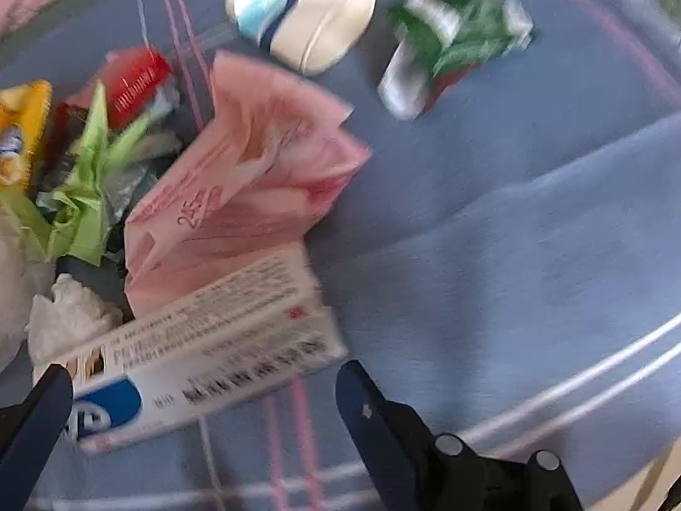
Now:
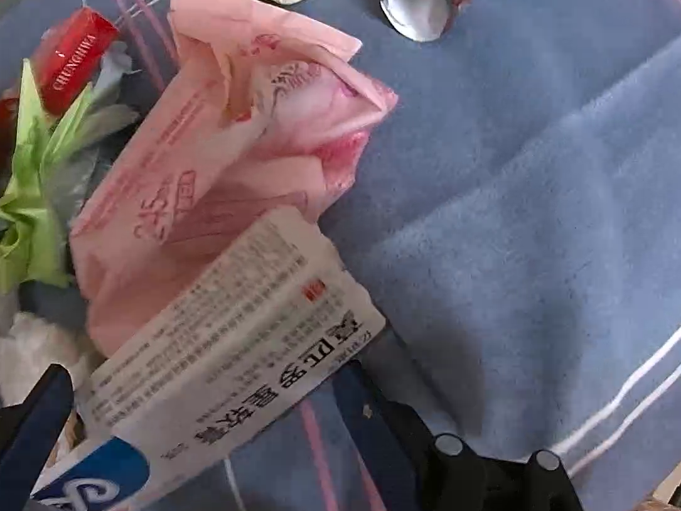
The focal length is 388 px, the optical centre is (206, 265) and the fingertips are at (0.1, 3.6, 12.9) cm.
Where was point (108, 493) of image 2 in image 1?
[100, 422]
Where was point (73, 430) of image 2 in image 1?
[93, 364]
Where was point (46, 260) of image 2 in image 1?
[88, 241]
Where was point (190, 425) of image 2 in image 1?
[182, 383]
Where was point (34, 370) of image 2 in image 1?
[64, 321]
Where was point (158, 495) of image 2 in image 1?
[138, 435]
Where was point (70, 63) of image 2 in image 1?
[131, 90]
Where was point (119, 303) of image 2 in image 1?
[152, 278]
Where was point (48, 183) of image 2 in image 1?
[103, 181]
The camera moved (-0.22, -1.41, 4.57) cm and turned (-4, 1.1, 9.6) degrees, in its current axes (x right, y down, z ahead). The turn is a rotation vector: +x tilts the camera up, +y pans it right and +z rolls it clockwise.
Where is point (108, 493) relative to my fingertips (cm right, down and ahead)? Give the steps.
In image 1: (100, 422)
Lens distortion: too large to triangulate
Estimated depth ~ 11.4 cm
Right of the camera ~ -3.4 cm
Down from the camera ~ 7.9 cm
From the fingertips = (right, down, depth) - fingertips = (-3.4, 7.9, 11.4) - (0.1, 3.6, 12.9) = (-3.5, 4.3, -1.5) cm
Between the fingers? no
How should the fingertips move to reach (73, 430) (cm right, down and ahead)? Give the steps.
In image 1: (93, 364)
Lens distortion: too large to triangulate
Estimated depth ~ 11.0 cm
Right of the camera ~ -4.2 cm
Down from the camera ~ 5.3 cm
From the fingertips = (right, down, depth) - fingertips = (-4.2, 5.3, 11.0) - (0.1, 3.6, 12.9) = (-4.3, 1.7, -1.9) cm
Between the fingers? maybe
